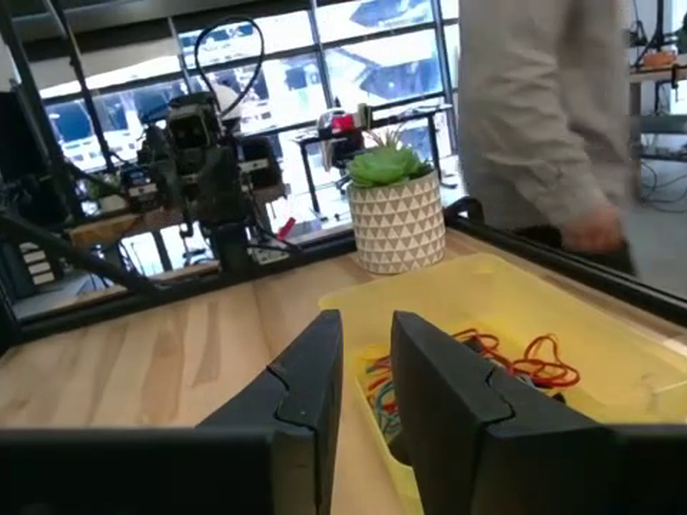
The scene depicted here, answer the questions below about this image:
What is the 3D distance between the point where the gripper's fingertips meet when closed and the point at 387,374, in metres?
0.332

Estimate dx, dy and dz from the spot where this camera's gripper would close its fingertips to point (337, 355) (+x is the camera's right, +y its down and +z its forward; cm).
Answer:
(-0.9, -0.1, -2.7)

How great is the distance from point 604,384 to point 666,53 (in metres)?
3.487

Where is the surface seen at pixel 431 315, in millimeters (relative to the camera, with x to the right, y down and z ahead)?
(91, 60, 492)

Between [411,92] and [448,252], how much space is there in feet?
13.511

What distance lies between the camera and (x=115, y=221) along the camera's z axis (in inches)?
64.51

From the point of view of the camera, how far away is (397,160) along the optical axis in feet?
2.074

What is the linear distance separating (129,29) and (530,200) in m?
4.308

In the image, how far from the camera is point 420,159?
645 mm

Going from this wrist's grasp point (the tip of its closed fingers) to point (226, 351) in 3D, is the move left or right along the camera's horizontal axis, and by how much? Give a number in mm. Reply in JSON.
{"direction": "left", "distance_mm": 144}

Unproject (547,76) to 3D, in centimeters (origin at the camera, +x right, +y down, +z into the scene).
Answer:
(27.8, -24.7, 64.0)

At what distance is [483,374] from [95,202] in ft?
6.585

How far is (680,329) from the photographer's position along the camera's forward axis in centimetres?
40.9

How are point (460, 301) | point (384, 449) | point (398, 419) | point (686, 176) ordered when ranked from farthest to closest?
1. point (686, 176)
2. point (460, 301)
3. point (398, 419)
4. point (384, 449)

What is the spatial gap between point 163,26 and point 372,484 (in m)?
4.531

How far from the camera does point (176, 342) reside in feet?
1.929

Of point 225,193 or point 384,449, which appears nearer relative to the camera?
point 384,449

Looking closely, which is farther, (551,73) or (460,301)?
(551,73)

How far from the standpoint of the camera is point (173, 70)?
4049 mm

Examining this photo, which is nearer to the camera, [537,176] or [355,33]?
[537,176]

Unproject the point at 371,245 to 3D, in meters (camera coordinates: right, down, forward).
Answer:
(0.038, -0.017, 0.660)

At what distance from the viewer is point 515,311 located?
19.16 inches

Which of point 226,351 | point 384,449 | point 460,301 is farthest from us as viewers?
point 226,351

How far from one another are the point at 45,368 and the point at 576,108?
0.821m

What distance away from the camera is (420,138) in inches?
179.57

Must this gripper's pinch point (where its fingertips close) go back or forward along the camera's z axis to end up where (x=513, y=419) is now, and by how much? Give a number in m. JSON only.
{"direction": "back", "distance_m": 0.048}

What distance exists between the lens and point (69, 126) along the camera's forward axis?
12.080 ft
